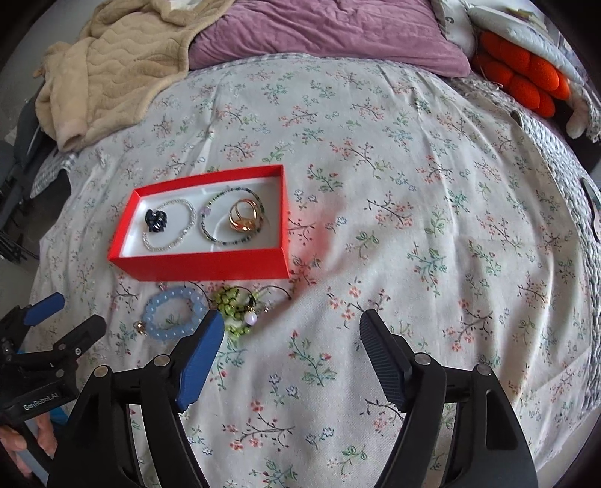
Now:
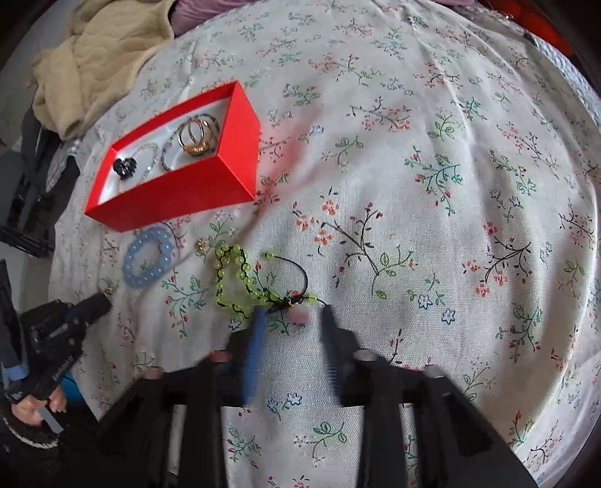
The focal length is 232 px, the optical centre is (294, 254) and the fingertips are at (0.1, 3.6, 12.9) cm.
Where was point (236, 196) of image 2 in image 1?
[275, 273]
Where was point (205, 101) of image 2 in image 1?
[247, 175]
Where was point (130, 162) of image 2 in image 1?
[162, 216]
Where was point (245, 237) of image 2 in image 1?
[285, 311]
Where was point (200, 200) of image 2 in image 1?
[240, 273]
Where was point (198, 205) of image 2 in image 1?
[236, 276]
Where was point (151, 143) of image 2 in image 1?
[183, 200]
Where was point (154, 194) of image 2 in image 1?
[200, 262]
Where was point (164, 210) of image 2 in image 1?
[200, 274]
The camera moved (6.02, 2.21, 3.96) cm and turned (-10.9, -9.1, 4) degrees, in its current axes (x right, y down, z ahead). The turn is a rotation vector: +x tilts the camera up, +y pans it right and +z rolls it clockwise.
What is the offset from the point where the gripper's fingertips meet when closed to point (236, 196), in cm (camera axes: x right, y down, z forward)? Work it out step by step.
In image 1: (275, 273)
Lens distortion: small
With the camera's turn undone = (275, 273) rotated by (10.9, 9.1, -4) degrees = (312, 229)
Shift in x = 312 - 236 = 76 px
Pixels from centre = 312 - 294 = 18 px
Depth = (focal length * move right - pixels from centre * move ahead) / shift = (232 * 6.02 - 18 * 3.96) / 76 = (1396.64 - 71.28) / 76 = 1325.36 / 76 = 17.4 cm
Right of the camera: about -4.5 cm
Down from the camera: about -4.6 cm
From the fingertips = (right, down, depth) - fingertips = (-4.5, -4.6, 17.4) - (0.1, 3.6, 12.9) = (-4.6, -8.2, 4.5) cm
Between the fingers? no
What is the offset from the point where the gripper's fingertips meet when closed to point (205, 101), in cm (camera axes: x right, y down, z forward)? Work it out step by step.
In image 1: (247, 175)
Lens distortion: too large to triangulate
Estimated depth: about 16.3 cm
Right of the camera: about -8.0 cm
Down from the camera: about -13.8 cm
From the fingertips = (right, down, depth) - fingertips = (-8.0, -13.8, 16.3) - (0.1, 3.6, 12.9) = (-8.1, -17.4, 3.4) cm
Between the fingers? no
